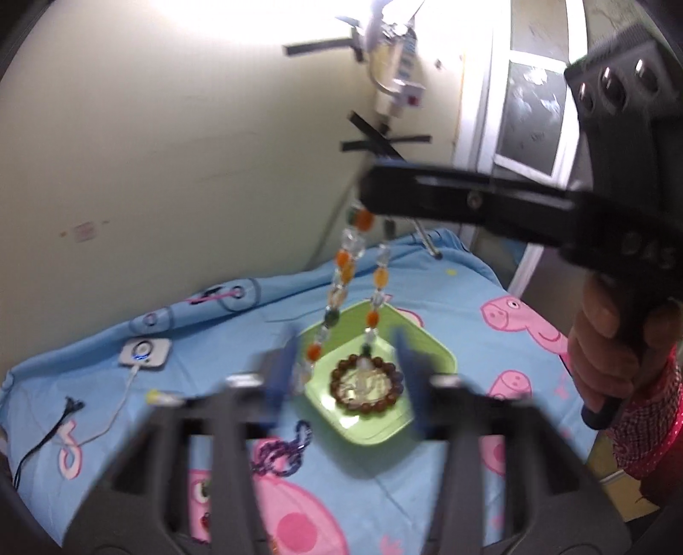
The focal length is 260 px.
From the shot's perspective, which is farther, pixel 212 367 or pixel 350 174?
pixel 350 174

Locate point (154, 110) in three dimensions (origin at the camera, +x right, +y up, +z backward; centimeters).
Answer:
(-22.7, 19.2, -20.7)

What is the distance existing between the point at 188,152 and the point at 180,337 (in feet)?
0.914

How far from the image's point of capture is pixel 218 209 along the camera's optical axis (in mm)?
334

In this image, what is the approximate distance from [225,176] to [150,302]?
0.226 metres

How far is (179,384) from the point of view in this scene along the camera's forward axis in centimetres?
28.8

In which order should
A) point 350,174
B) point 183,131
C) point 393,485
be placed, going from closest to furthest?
point 393,485
point 183,131
point 350,174

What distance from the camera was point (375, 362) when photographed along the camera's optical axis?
33.2 cm

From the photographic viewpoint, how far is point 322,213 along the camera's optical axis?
44.5 cm

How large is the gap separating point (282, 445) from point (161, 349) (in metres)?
0.234

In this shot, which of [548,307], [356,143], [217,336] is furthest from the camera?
[548,307]

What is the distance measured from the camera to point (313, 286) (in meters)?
0.448

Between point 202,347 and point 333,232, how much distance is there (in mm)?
301

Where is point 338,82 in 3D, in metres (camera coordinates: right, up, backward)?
(-0.009, 0.286, -0.324)

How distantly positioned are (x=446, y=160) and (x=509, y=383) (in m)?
0.502

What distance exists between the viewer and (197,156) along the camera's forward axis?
277 millimetres

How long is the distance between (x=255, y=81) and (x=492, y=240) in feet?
2.152

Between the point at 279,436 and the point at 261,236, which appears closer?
the point at 279,436

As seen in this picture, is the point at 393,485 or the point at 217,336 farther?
the point at 217,336

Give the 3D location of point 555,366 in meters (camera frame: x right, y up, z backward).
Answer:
(0.370, -0.166, -0.328)

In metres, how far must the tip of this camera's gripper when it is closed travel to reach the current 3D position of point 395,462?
0.215

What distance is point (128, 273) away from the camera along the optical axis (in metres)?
0.286

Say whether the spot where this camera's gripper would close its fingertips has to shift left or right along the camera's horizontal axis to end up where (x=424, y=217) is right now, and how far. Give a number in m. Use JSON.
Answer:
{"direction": "right", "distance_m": 0.027}

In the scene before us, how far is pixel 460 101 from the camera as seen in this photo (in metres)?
0.481

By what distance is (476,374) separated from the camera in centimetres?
33.1

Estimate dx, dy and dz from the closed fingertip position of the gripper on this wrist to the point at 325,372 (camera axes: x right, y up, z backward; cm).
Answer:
(-2.6, -10.0, -20.3)

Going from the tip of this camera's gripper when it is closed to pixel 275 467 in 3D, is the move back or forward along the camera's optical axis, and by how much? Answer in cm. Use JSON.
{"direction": "forward", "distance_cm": 9.2}
